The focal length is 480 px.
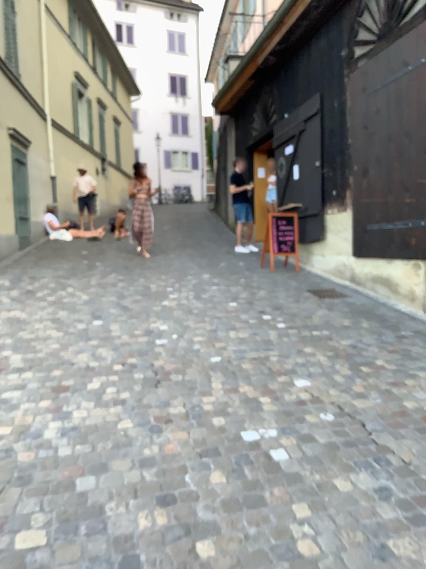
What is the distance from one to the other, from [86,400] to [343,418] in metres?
1.54

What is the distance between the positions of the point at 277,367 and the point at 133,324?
162 centimetres

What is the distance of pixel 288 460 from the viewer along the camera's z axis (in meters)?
2.34

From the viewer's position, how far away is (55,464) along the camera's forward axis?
2.28 meters

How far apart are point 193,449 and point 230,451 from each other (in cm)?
19

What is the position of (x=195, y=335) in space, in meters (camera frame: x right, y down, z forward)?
(-0.15, 0.51, 4.27)

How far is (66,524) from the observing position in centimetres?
188

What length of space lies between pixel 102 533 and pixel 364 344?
2805mm

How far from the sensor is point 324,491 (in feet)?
6.90

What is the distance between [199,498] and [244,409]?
2.87 feet

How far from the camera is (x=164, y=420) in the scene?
8.93 ft

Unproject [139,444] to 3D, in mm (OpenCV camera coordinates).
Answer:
(-371, 851, 2463)

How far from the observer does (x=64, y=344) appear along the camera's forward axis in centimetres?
400

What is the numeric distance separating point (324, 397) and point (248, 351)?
966 millimetres

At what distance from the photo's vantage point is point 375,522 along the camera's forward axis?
6.31ft

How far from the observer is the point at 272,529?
1877mm

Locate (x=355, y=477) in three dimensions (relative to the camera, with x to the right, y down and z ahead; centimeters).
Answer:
(65, 91, 220)

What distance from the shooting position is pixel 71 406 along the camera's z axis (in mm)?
2873
